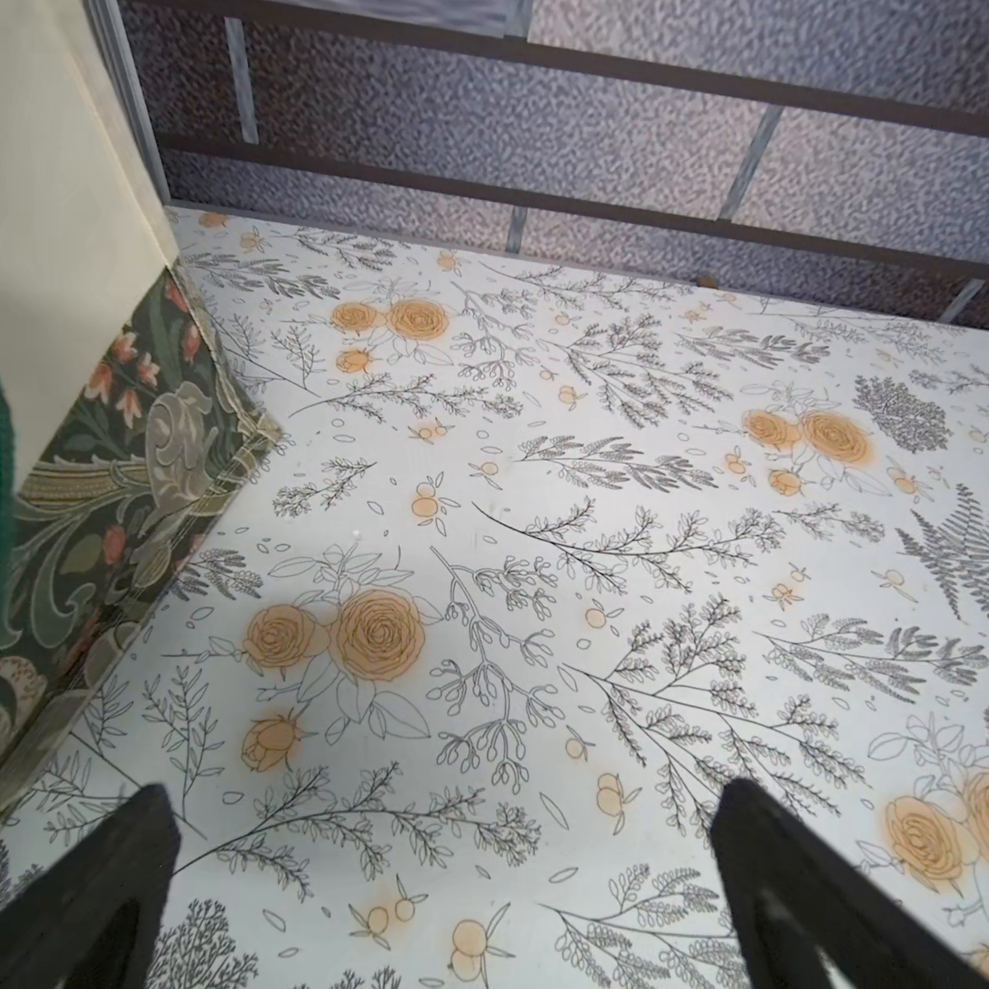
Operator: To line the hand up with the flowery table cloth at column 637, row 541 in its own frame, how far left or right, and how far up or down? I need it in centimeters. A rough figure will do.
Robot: right 11 cm and down 6 cm
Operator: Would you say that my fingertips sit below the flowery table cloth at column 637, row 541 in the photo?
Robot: yes
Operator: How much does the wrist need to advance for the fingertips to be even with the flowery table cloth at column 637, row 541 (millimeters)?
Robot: 185 mm
